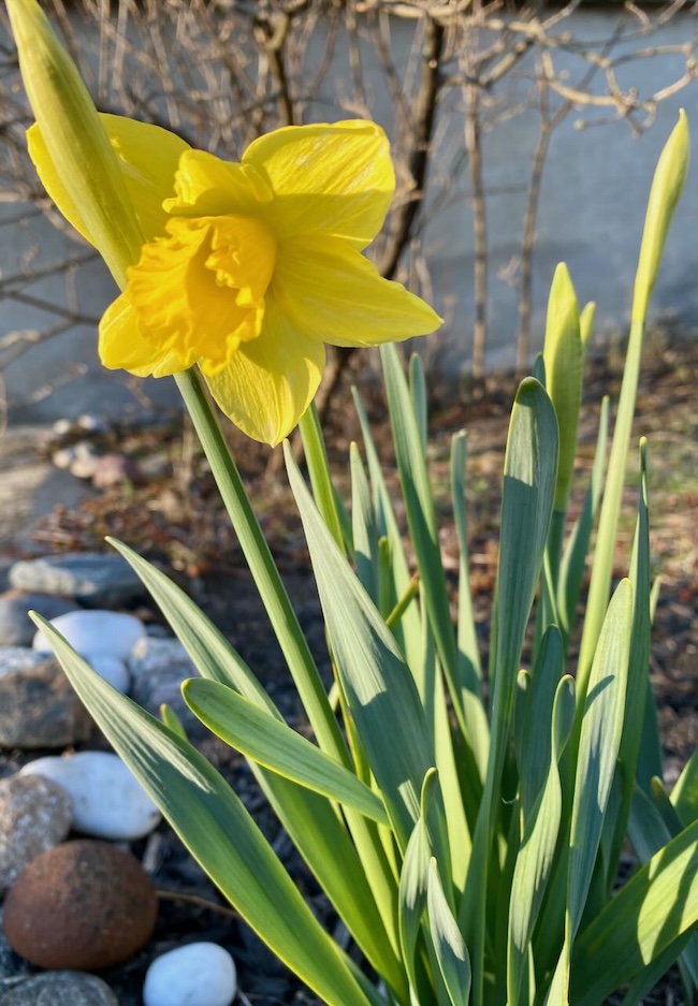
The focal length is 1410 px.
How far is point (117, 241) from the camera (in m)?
0.28
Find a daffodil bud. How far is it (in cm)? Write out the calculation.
Location: (563, 372)
Edges: (561, 262), (563, 509)
Size in pixels = √((563 - 561)² + (509 - 262)²) = 247 px
Actual size ≈ 6.5 cm
Distance from the camera = focal length × actual size / size in pixels = 1410 × 6.5 / 247 = 37.1 cm
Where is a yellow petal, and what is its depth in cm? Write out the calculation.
Location: (346, 295)
Edges: (277, 265), (434, 330)
Size in pixels = √((434 - 277)² + (330 - 265)²) = 170 px
Actual size ≈ 3.7 cm
Distance from the camera = focal length × actual size / size in pixels = 1410 × 3.7 / 170 = 30.7 cm
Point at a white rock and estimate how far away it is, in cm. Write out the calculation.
Location: (101, 795)
Edges: (38, 758), (151, 829)
Size in pixels = √((151 - 38)² + (829 - 758)²) = 133 px
Actual size ≈ 5.5 cm
Distance from the camera = focal length × actual size / size in pixels = 1410 × 5.5 / 133 = 58.3 cm
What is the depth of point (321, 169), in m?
0.30
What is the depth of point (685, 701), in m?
0.69
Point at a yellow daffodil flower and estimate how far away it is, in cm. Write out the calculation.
Location: (251, 263)
Edges: (48, 192), (438, 318)
Size in pixels = √((438 - 48)² + (318 - 192)²) = 410 px
Actual size ≈ 8.7 cm
Distance from the camera = focal length × actual size / size in pixels = 1410 × 8.7 / 410 = 29.9 cm
